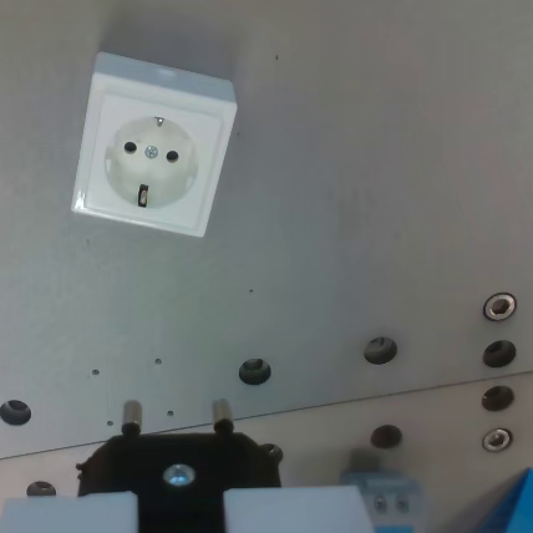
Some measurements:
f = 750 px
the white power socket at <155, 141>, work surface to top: 52 mm
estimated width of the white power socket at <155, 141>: 59 mm
